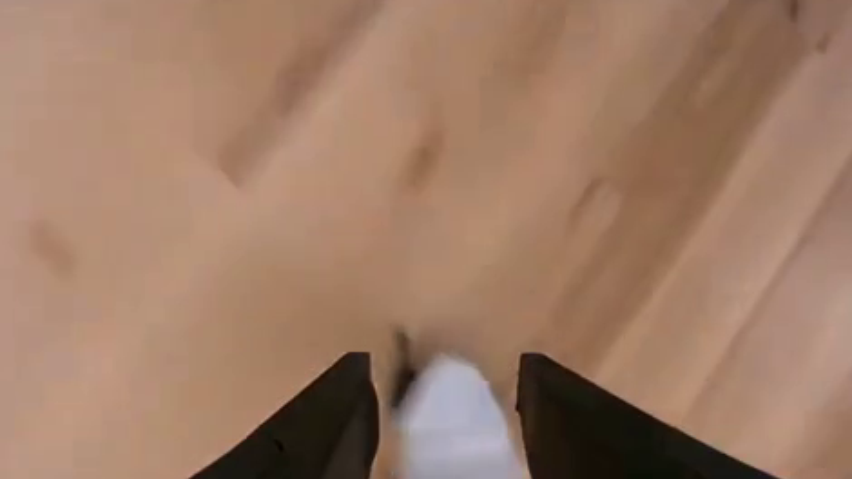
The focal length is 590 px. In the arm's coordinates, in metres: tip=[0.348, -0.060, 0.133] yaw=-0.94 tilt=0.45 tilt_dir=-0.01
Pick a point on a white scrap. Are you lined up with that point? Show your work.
White scrap: at (450, 436)
Where the gripper would land: (333, 329)
Error right in the image ~ 0.039 m
Error up in the image ~ -0.038 m
Image right, in the arm's axes = (cos(yaw), sin(yaw)) = (cos(-0.94), sin(-0.94)) = (0.590, -0.808)
Image up, in the arm's axes = (-sin(yaw), cos(yaw)) = (0.808, 0.590)
Move = error right * image right + error up * image up = 0.039 * (0.590, -0.808) + (-0.038) * (0.808, 0.590) = (-0.008, -0.054) m
Goal = tip + move = (0.348, -0.060) + (-0.008, -0.054) = (0.340, -0.114) m
Distance to move = sqrt((-0.008)**2 + (-0.054)**2) = 0.055 m
Lined up (within 0.02 m)? 0.055 >= 0.02, so no
